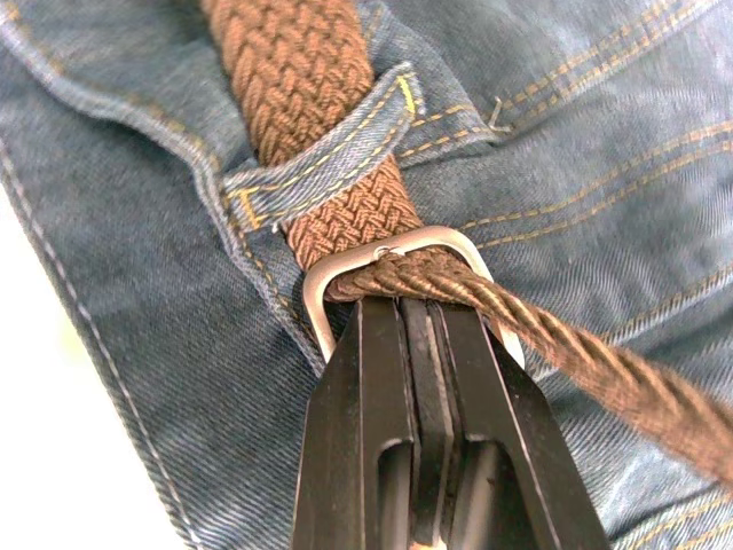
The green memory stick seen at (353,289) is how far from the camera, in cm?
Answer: not visible
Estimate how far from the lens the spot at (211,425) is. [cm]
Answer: 8.9
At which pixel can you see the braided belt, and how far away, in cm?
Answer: (299,68), 9.0 centimeters
